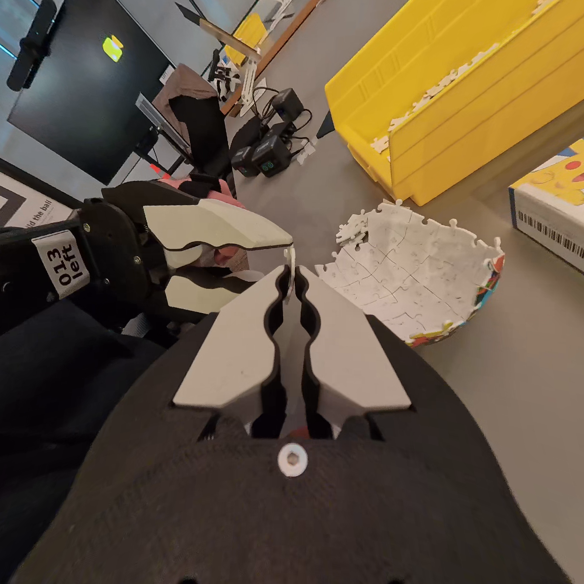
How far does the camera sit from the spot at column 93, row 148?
292.0 cm

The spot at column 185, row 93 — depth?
194.0 cm

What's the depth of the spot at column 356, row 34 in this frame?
66.6 cm

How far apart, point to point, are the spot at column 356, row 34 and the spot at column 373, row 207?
69.0 cm

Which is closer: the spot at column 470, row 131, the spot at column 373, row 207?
The spot at column 470, row 131

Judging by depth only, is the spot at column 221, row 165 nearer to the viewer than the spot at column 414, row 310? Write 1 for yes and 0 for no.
0

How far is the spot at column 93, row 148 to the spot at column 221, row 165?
204.7 cm

